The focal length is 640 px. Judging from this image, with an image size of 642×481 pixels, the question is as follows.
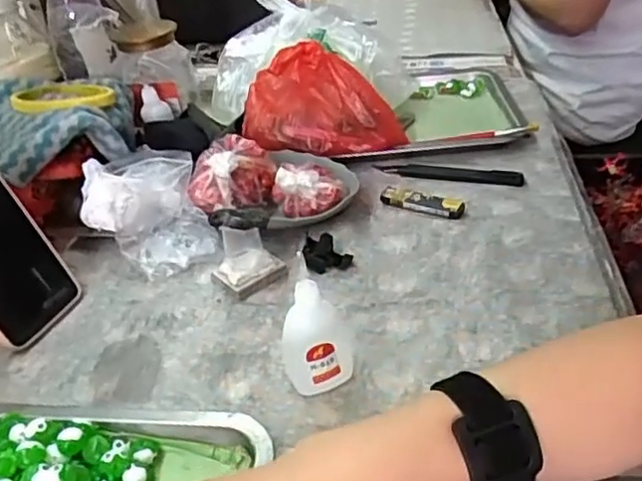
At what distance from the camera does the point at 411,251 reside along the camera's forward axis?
536mm

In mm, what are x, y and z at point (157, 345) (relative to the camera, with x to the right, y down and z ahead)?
(-120, 78, 475)

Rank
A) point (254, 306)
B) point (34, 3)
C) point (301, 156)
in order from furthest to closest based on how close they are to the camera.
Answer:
point (34, 3)
point (301, 156)
point (254, 306)

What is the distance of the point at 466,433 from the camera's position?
0.913ft

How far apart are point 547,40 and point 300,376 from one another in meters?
0.883

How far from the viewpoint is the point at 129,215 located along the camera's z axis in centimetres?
55.7

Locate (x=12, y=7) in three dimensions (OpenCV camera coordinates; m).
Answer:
(-0.317, -0.240, 0.685)

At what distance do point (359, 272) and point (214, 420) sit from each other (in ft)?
0.608

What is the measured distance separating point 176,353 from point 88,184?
198 millimetres

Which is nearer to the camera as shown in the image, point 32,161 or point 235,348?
point 235,348

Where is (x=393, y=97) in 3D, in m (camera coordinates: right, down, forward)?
(0.087, -0.169, 0.756)

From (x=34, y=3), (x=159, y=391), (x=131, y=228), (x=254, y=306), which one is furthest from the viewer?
(x=34, y=3)

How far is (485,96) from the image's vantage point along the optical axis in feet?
2.501

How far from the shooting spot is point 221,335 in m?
0.476

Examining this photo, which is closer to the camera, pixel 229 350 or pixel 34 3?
pixel 229 350

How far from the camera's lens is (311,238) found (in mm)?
562

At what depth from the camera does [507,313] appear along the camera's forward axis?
0.453 meters

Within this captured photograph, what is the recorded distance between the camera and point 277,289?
0.517 metres

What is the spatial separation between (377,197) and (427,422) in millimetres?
350

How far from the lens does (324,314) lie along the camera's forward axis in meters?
0.399

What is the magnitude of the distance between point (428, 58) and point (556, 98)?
29.5 centimetres

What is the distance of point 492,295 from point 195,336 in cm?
22.5

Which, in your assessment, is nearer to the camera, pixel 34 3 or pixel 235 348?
pixel 235 348
